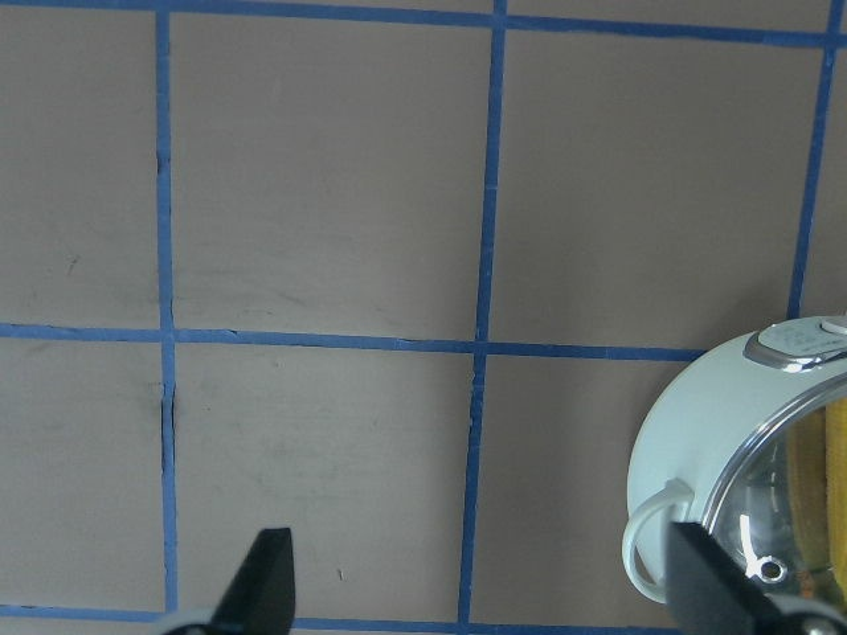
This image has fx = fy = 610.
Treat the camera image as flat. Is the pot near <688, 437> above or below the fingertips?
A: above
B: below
A
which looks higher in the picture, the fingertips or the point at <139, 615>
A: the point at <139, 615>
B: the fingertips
B
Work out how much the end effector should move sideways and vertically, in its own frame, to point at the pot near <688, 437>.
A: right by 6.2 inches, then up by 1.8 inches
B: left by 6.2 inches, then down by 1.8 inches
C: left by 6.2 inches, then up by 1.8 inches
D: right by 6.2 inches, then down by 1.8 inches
D
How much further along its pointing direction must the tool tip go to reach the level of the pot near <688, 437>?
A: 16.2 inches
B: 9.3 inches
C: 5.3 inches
B
